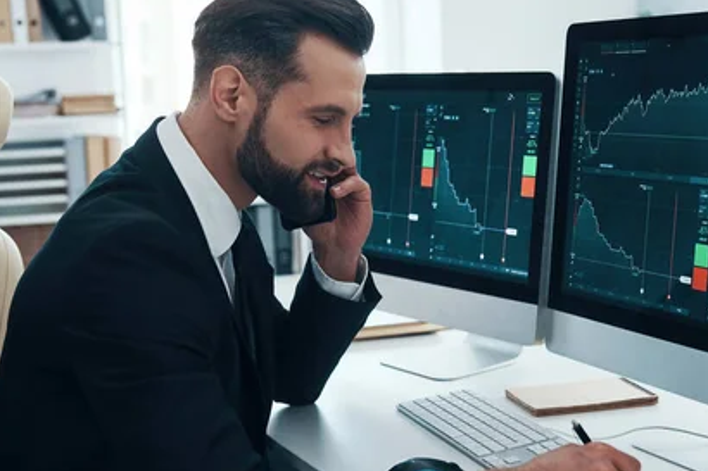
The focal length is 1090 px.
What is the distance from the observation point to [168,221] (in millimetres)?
1243

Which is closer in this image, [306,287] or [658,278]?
[658,278]

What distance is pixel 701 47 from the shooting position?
49.7 inches

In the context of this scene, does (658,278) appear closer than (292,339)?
Yes

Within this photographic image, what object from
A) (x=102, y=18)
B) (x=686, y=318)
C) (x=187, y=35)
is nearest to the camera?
(x=686, y=318)

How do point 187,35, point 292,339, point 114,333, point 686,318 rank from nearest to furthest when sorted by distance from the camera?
point 114,333, point 686,318, point 292,339, point 187,35

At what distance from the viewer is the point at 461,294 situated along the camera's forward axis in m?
1.73

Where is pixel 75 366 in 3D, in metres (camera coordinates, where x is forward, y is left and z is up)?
(1.11, 0.28, -0.13)

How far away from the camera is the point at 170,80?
15.5ft

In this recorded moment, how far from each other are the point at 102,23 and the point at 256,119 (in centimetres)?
284

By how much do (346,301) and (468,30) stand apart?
3303mm

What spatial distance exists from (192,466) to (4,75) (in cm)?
329

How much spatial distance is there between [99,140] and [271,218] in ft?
3.71

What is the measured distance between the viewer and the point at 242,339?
50.4 inches

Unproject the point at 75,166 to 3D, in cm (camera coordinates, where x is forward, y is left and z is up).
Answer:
(391, 99, 24)

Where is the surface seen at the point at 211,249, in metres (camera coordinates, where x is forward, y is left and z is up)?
(1.30, 0.17, -0.02)

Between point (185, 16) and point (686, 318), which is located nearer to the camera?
point (686, 318)

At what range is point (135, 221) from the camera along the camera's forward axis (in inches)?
45.6

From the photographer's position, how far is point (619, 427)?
1.43 meters

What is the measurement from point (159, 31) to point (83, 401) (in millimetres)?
3685

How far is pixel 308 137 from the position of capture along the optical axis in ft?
4.38

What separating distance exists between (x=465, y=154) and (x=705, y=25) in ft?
1.73

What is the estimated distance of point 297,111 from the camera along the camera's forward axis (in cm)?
131
